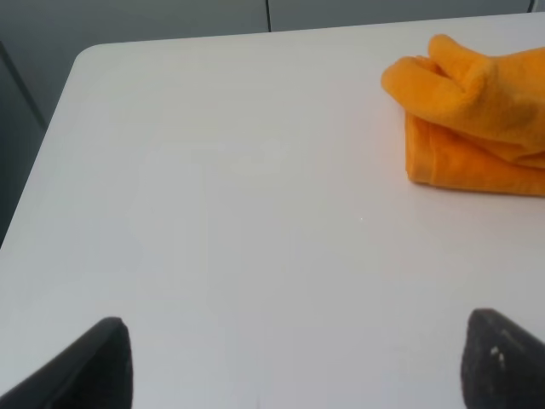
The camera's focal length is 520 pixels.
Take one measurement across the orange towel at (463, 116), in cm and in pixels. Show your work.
Physical size ≈ 12.7 cm
Endpoints: (463, 47), (463, 188)
Apparent size = 188 - 47 = 141 px
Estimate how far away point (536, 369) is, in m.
0.09
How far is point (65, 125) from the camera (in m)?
0.57
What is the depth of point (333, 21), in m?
0.76
